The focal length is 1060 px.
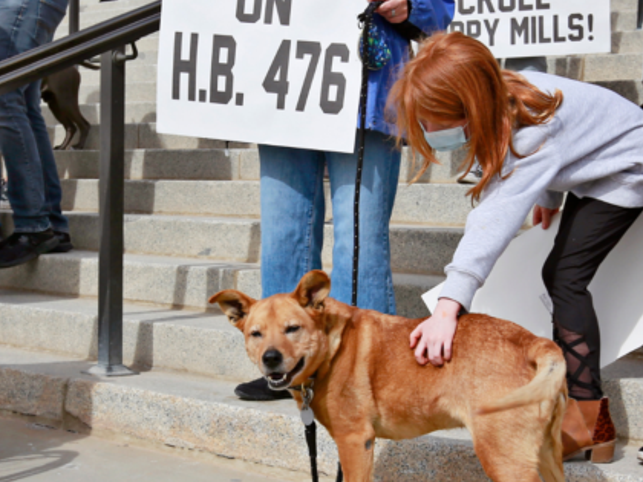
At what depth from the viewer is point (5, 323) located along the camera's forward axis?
5.30 meters

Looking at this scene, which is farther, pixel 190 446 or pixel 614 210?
pixel 190 446

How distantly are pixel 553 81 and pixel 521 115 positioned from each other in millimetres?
238

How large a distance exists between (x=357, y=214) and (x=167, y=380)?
1363 millimetres

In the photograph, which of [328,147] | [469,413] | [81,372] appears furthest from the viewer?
[81,372]

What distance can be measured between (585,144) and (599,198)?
0.19 meters

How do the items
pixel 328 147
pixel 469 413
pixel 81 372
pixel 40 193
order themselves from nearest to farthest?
pixel 469 413 < pixel 328 147 < pixel 81 372 < pixel 40 193

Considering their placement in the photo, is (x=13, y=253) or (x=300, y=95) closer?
(x=300, y=95)

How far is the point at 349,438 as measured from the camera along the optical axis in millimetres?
2827

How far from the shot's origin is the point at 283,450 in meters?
3.62

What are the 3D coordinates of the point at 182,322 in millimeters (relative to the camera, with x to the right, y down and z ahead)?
(-620, 363, 4712)

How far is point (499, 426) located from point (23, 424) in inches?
98.9

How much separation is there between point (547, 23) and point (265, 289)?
282 cm

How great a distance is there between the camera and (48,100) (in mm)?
7669

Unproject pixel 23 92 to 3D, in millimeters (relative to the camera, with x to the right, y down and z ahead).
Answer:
(-1645, -818, 5861)

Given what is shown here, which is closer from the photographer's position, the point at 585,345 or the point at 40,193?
the point at 585,345

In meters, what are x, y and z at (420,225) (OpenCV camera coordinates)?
(0.50, -0.07, 5.37)

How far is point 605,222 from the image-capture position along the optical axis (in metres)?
3.12

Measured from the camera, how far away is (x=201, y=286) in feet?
16.7

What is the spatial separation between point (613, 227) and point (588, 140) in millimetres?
287

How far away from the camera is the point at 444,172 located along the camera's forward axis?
229 inches

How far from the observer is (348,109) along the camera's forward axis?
11.8 feet

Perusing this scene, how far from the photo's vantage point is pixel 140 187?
650cm
